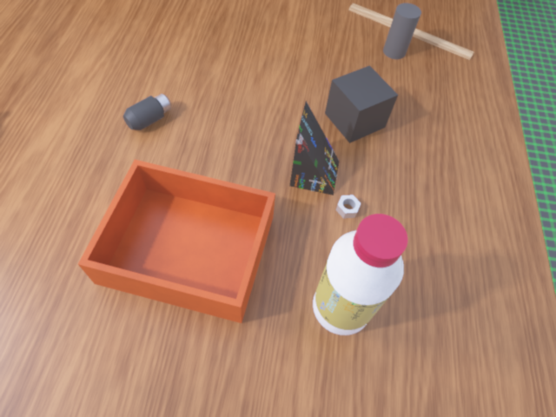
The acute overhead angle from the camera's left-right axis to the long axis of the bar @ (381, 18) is 31 degrees.
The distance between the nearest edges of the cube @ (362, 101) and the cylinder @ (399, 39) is 8.6 centimeters.
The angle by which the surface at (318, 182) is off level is 90 degrees.
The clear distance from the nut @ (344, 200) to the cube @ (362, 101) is 7.2 centimeters.
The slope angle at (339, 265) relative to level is 65 degrees.
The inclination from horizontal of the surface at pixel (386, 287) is 66 degrees.
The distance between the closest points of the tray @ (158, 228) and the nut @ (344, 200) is 6.1 centimeters.
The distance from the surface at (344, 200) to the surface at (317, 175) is 3.5 centimeters.
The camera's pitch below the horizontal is 59 degrees.
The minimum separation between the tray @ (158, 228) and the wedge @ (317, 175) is 3.9 centimeters.
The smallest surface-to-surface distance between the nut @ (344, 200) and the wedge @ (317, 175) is 0.9 centimeters.
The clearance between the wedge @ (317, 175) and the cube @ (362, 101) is 2.7 centimeters.
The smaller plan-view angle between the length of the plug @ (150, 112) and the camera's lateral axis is 43 degrees.
